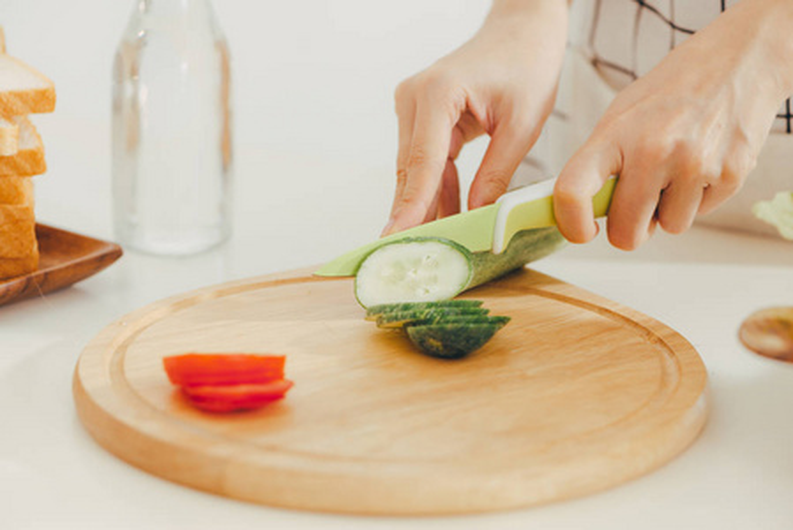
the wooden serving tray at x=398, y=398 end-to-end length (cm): 29.3
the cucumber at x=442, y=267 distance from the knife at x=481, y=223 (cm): 3.2
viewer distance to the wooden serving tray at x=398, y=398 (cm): 73.1
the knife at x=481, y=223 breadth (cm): 2.4
